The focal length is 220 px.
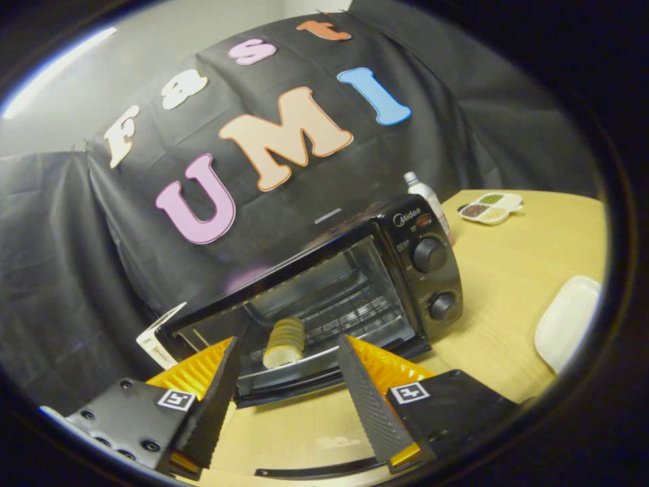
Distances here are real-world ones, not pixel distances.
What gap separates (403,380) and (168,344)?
250mm

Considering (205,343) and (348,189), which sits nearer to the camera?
(205,343)

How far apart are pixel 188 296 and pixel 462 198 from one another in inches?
43.37

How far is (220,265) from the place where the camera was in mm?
687

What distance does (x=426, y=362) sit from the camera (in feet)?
0.699

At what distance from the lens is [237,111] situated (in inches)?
22.60

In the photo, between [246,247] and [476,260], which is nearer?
[476,260]

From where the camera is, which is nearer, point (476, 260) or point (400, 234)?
point (400, 234)

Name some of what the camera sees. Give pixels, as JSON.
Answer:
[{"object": "white plate", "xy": [567, 325]}, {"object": "glass door", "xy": [301, 430]}, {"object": "black toaster oven", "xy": [324, 291]}]

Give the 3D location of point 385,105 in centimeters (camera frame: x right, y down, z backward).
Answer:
(22.7, -52.9, -58.5)

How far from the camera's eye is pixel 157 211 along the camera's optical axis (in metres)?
0.638

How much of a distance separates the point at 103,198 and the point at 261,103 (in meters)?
0.843

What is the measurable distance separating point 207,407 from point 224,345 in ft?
0.209

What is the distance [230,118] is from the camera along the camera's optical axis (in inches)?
22.75

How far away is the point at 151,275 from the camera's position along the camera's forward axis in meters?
0.684

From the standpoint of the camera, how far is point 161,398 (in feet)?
0.145

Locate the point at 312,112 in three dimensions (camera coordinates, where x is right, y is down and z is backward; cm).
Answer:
(-1.7, -47.4, -58.5)

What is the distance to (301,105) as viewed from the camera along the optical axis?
578mm
